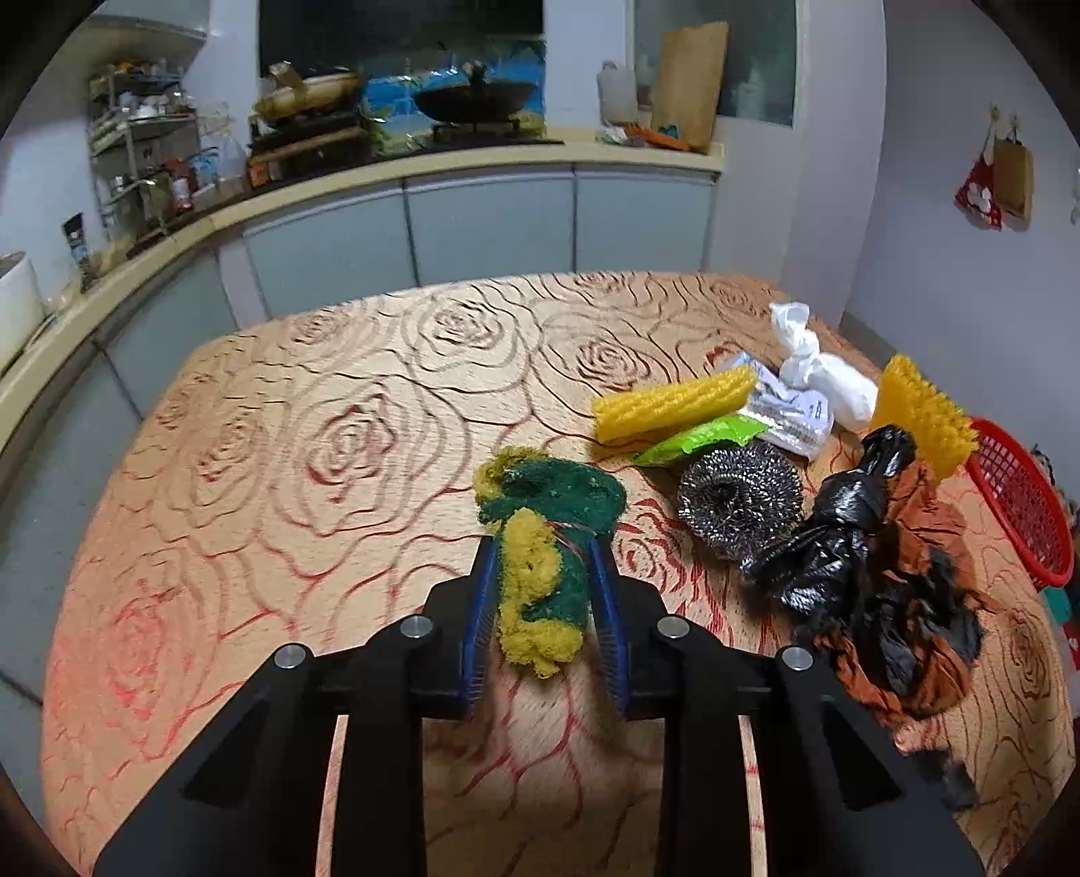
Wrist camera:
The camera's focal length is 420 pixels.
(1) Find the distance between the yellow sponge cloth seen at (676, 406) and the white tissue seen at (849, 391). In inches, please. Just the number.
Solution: 5.2
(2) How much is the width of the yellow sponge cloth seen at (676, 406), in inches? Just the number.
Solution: 0.8
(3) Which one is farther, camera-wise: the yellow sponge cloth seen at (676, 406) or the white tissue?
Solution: white tissue
